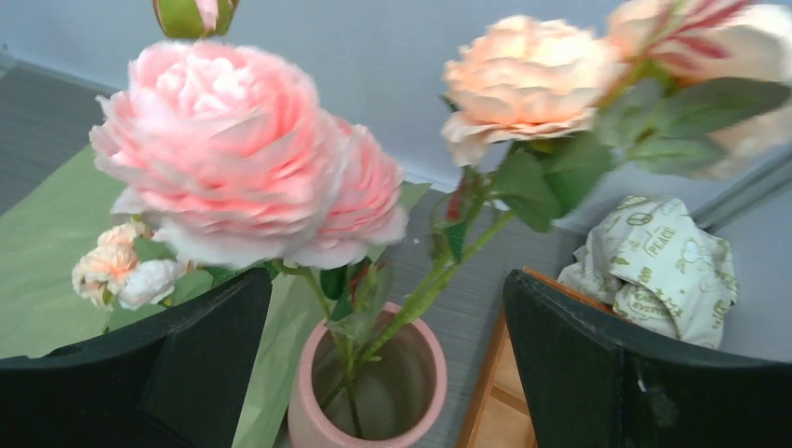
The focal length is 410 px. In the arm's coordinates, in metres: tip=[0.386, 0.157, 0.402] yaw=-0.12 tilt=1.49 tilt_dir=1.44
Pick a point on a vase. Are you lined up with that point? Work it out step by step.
Vase: pixel (400, 382)
Going straight down, the gripper lands at: (335, 436)
Error right in the image ≈ 0.035 m
Error up in the image ≈ 0.004 m
Image right, in the arm's axes = (cos(yaw), sin(yaw)) = (cos(-0.12), sin(-0.12)) = (0.993, -0.120)
Image up, in the arm's axes = (-sin(yaw), cos(yaw)) = (0.120, 0.993)
Move = error right × image right + error up × image up = 0.035 × (0.993, -0.120) + 0.004 × (0.120, 0.993) = (0.035, 0.000) m
Target = tip + move = (0.386, 0.157) + (0.035, 0.000) = (0.421, 0.157) m
Distance to move = √(0.035² + 0.000²) = 0.035 m
Lined up (within 0.02 m)? 0.035 ≥ 0.02, so no
